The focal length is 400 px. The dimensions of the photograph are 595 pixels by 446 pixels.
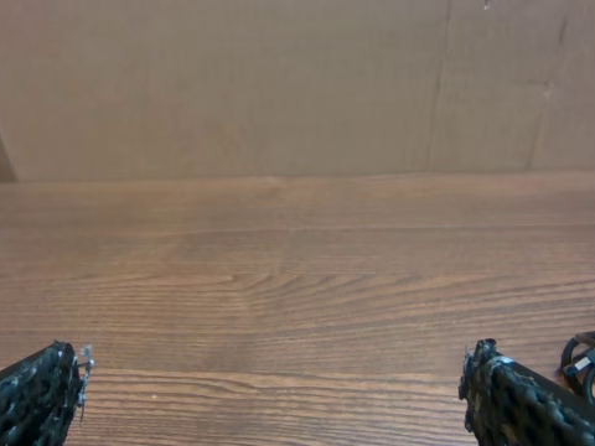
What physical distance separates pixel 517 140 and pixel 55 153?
0.701 meters

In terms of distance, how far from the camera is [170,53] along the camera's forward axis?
21.42 inches

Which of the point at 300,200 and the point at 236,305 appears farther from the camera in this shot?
the point at 300,200

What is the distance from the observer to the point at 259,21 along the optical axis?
52.2 centimetres

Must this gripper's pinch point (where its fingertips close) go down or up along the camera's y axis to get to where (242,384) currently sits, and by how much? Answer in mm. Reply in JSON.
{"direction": "down", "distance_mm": 83}

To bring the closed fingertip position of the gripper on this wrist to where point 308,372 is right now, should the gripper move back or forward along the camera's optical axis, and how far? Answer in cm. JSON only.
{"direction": "forward", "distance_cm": 20.2}

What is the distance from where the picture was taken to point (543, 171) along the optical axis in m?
0.594

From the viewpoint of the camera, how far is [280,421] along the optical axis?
26.2cm

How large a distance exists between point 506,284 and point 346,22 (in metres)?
0.368

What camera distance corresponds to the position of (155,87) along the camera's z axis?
56.7 cm

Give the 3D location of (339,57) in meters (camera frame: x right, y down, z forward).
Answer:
(0.055, -0.221, 0.540)

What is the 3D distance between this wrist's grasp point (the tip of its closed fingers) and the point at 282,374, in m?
0.214

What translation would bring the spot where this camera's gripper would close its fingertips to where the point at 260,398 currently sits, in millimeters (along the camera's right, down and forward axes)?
(-20, 88, 183)

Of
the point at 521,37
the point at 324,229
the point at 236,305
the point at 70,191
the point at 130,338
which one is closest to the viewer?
the point at 130,338

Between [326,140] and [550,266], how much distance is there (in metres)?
0.326

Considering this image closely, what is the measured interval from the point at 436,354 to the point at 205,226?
302 millimetres

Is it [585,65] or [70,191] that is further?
[70,191]

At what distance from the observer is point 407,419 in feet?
0.860

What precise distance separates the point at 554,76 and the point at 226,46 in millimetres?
438

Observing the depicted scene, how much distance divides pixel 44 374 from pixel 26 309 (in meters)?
0.357

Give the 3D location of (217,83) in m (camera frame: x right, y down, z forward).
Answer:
(-0.113, -0.196, 0.561)

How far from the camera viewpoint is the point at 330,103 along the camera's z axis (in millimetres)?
569

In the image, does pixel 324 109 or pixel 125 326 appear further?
pixel 324 109

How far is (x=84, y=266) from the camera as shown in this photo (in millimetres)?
426

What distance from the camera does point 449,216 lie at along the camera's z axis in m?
0.493

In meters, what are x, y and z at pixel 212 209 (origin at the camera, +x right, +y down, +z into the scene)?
(-0.113, -0.017, 0.528)

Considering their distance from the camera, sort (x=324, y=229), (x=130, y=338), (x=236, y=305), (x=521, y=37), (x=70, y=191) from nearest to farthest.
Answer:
(x=130, y=338) < (x=236, y=305) < (x=324, y=229) < (x=521, y=37) < (x=70, y=191)
